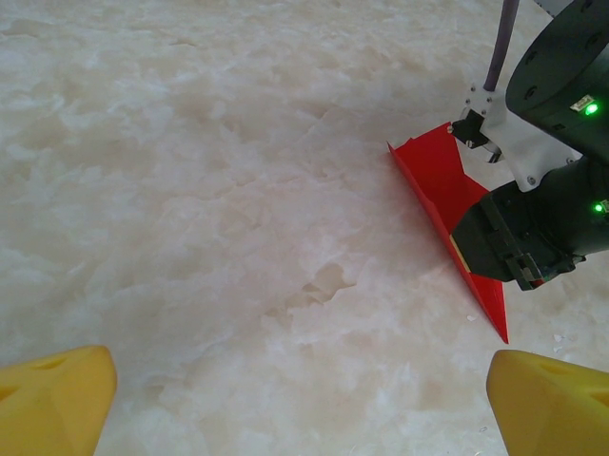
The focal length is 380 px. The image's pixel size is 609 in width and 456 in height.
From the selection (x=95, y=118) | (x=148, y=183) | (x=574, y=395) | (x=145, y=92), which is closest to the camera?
(x=574, y=395)

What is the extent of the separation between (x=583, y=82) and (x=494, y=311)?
222mm

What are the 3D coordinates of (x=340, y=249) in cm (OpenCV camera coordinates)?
(3.6, 1.6, 32.6)

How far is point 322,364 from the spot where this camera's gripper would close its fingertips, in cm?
19.5

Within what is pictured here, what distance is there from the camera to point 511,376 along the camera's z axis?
85mm

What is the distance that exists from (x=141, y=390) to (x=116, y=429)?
2.6cm

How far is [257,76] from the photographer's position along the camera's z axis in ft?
1.340

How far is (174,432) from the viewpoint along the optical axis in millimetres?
239

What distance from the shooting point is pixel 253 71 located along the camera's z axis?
0.411m

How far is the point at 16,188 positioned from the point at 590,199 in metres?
0.396

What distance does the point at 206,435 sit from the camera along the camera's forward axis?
24.2 centimetres

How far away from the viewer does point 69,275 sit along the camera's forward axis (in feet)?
0.893

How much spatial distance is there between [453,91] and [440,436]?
15.28 inches

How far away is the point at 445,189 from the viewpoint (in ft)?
1.159

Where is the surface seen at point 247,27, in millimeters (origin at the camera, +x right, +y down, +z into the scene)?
(-60, -245, 446)

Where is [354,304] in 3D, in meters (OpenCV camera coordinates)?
(0.046, 0.060, 0.305)

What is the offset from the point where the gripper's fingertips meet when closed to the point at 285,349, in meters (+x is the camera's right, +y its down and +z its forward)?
(-0.010, 0.053, 0.184)

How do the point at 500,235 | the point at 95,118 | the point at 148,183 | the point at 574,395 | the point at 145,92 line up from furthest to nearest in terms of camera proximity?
1. the point at 145,92
2. the point at 95,118
3. the point at 148,183
4. the point at 500,235
5. the point at 574,395

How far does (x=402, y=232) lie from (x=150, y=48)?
32.6cm

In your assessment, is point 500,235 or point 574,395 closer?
point 574,395

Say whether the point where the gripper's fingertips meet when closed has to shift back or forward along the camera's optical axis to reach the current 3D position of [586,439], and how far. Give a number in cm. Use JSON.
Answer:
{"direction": "back", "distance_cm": 2.9}

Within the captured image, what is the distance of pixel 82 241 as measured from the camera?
0.938 feet

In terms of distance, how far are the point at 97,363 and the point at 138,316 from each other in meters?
0.195

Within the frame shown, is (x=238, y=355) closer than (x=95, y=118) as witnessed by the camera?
Yes

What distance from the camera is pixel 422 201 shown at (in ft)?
1.168

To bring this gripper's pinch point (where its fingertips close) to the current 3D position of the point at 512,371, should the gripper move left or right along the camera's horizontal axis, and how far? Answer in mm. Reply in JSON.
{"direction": "right", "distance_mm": 48}

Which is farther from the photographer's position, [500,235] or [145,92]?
[145,92]
